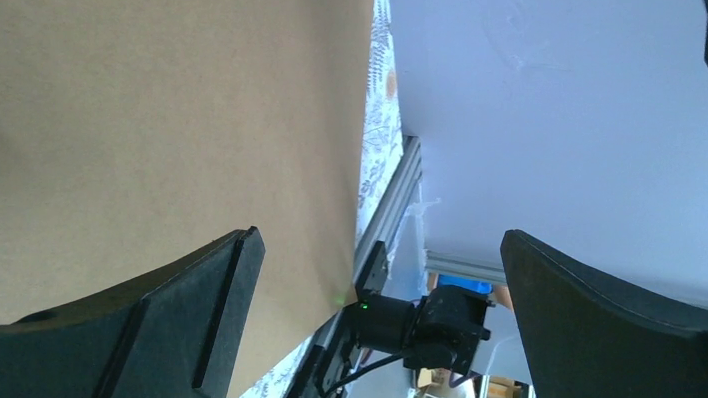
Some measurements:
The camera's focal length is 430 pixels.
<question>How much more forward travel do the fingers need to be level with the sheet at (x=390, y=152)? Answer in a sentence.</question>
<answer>Ignoring sideways offset, the sheet at (x=390, y=152) is ahead of the fingertips along the gripper's axis by 32.1 centimeters.</answer>
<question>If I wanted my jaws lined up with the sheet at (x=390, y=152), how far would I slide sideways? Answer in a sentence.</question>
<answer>The lateral offset of the sheet at (x=390, y=152) from the gripper fingertips is 0.9 centimeters right.</answer>
